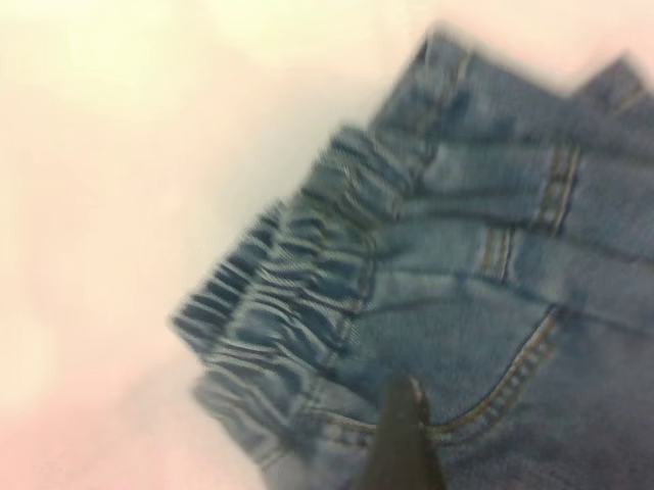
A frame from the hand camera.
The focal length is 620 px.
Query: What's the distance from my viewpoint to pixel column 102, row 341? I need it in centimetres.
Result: about 32.6 centimetres
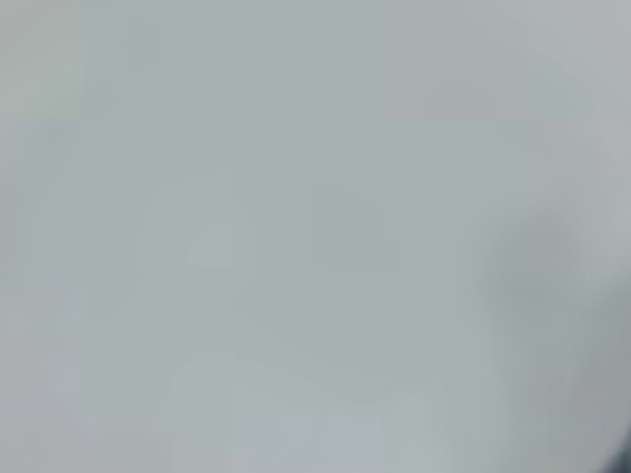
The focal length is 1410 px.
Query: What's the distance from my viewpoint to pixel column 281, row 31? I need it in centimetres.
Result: about 43.9 centimetres
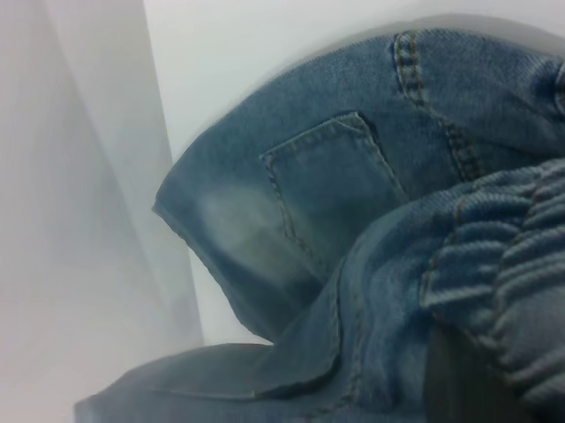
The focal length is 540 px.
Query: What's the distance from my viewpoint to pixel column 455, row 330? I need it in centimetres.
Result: about 11.8 centimetres
